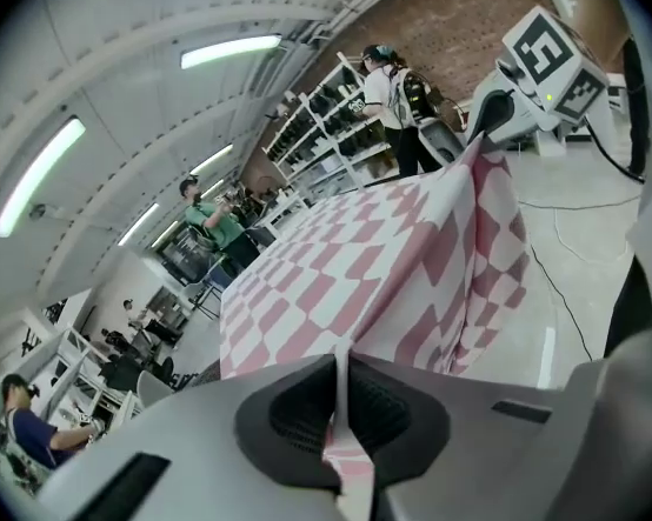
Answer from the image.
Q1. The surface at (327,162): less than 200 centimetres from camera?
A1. No

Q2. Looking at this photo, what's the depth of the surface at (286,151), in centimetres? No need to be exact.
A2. Depth: 352 centimetres.

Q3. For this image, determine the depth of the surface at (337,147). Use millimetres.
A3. That's 2754 millimetres.

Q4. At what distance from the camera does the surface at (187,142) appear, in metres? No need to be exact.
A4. Close to 2.53 metres.

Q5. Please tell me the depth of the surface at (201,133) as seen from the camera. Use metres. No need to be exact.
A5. Somewhere near 2.63 metres.

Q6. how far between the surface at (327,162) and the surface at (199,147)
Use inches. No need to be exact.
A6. Just about 111 inches.

